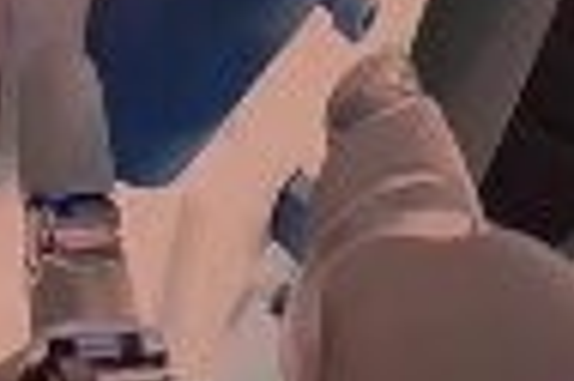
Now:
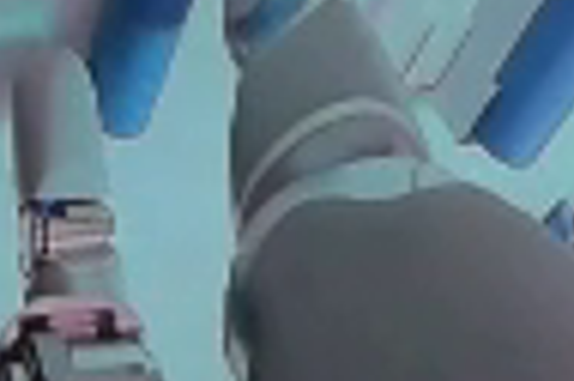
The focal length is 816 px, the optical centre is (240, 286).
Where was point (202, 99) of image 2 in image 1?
out of view
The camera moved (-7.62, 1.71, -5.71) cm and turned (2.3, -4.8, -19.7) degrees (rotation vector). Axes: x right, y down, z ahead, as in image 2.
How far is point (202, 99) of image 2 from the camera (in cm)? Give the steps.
In image 1: out of view, so can't triangulate
Depth by eye ≈ 17.5 cm
